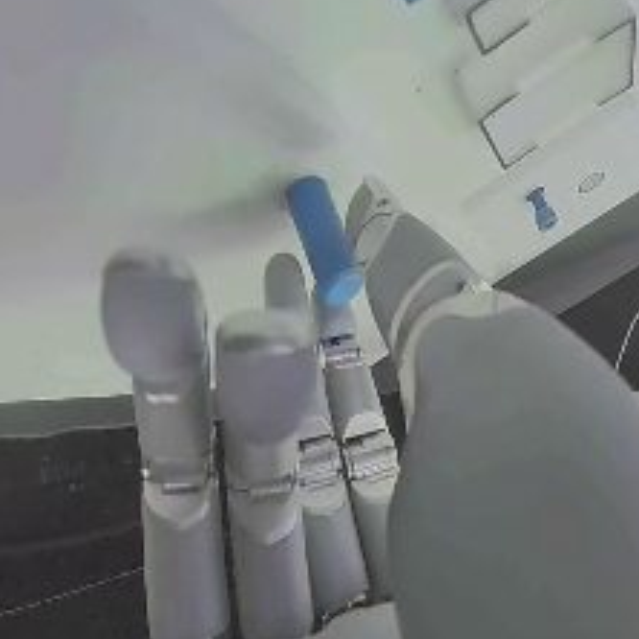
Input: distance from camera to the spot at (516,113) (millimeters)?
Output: 129
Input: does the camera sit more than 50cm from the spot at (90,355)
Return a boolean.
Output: False
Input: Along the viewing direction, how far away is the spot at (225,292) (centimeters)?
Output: 21.0
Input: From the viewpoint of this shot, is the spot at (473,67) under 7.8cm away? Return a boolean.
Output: False
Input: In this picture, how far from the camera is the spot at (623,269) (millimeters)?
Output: 511
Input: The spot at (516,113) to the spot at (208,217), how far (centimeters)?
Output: 12.6
